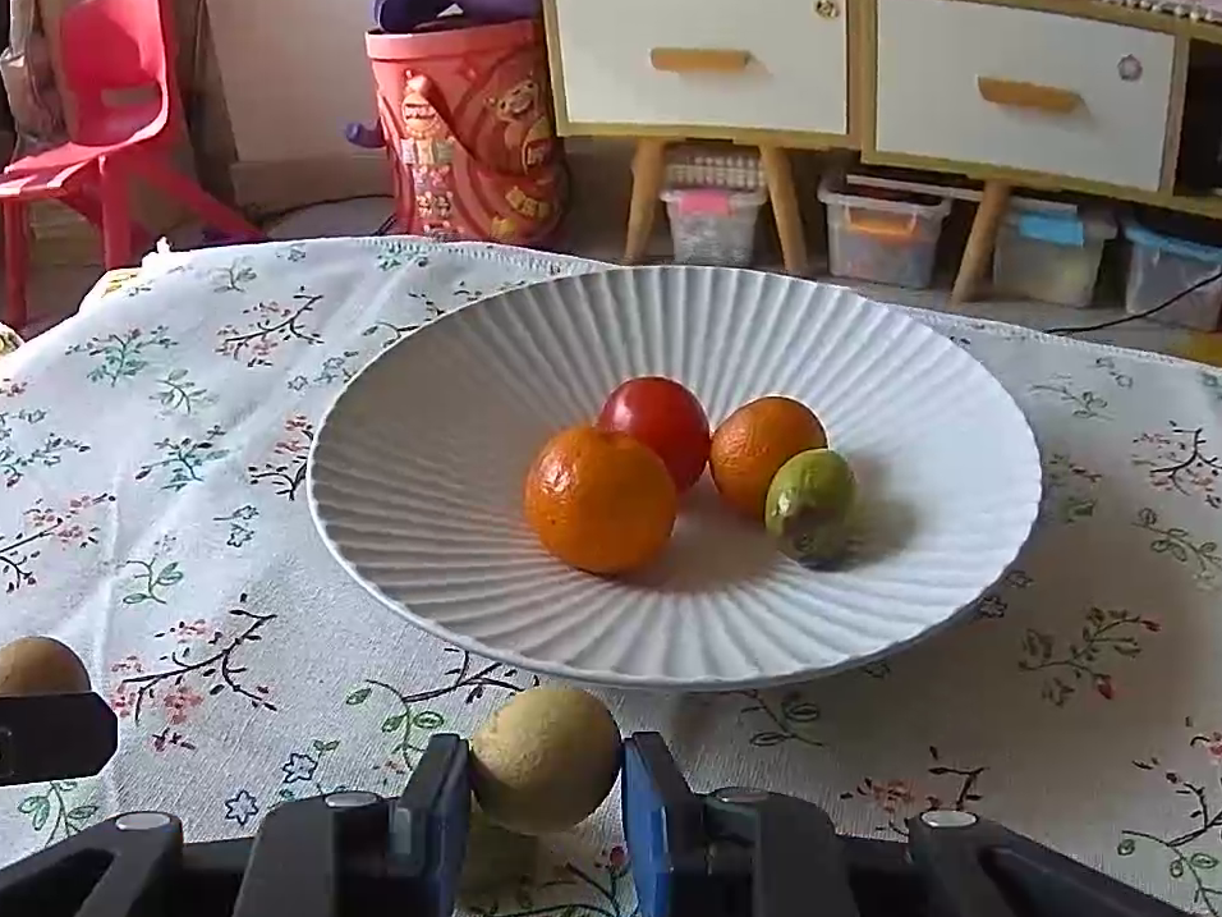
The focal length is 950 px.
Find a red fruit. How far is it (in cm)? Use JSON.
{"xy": [657, 425], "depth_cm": 27.2}
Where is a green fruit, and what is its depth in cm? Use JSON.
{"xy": [811, 505], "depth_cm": 23.3}
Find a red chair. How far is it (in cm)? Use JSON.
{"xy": [105, 102], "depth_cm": 130.5}
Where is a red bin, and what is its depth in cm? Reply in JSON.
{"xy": [469, 131], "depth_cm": 116.2}
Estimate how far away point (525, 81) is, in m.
1.146
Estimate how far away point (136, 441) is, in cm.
35.1
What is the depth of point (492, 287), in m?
0.425
